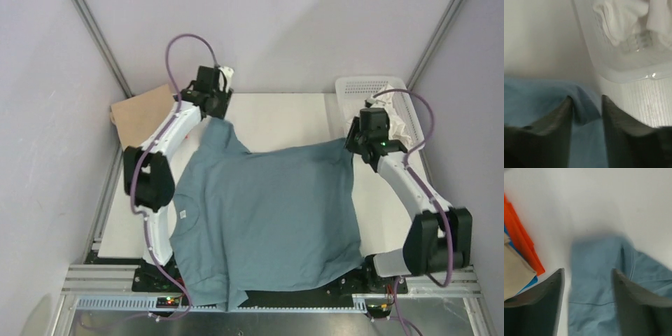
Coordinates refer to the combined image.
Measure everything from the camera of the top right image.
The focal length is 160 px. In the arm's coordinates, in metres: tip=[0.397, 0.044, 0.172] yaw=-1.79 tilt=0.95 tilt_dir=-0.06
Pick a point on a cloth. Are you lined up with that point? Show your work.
Cloth: pixel (669, 21)
Going straight down, the gripper lands at: (605, 93)
Gap right in the picture ≈ 0.099 m
Gap up in the picture ≈ 0.104 m
Picture right, in the arm's axes = (cos(yaw), sin(yaw)) = (cos(-1.79), sin(-1.79)) = (-0.217, -0.976)
Picture up, in the arm's axes = (-sin(yaw), cos(yaw)) = (0.976, -0.217)
Move = gap right × picture right + gap up × picture up = 0.099 × (-0.217, -0.976) + 0.104 × (0.976, -0.217) = (0.080, -0.119) m
Goal = tip + move = (0.397, 0.044) + (0.080, -0.119) = (0.477, -0.075) m
Length of the move = √(0.080² + (-0.119)²) = 0.143 m
Lined up (within 0.02 m)? 0.143 ≥ 0.02, so no
